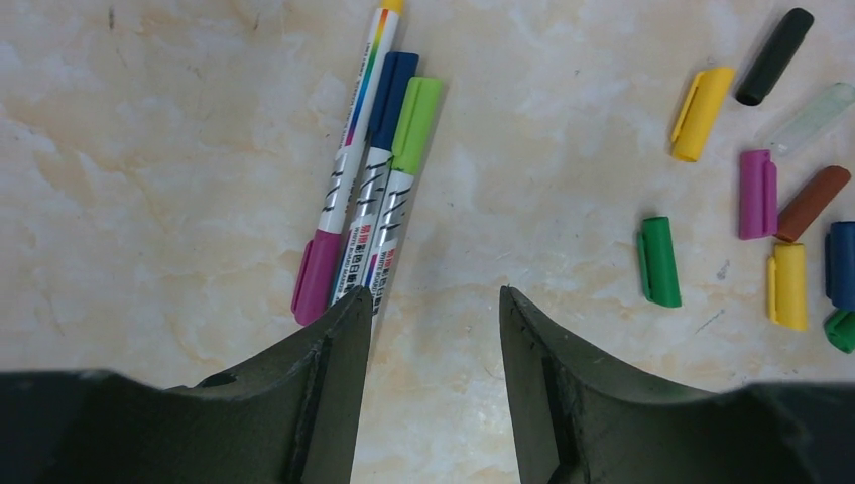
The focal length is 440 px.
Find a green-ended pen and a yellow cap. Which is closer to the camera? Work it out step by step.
Green-ended pen: pixel (425, 86), depth ≈ 17.5 cm
Yellow cap: pixel (787, 262), depth ≈ 20.2 cm
Comparison: 17.5 < 20.2
Answer: green-ended pen
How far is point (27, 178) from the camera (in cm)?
17.6
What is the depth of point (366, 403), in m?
0.199
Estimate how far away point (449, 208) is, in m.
0.193
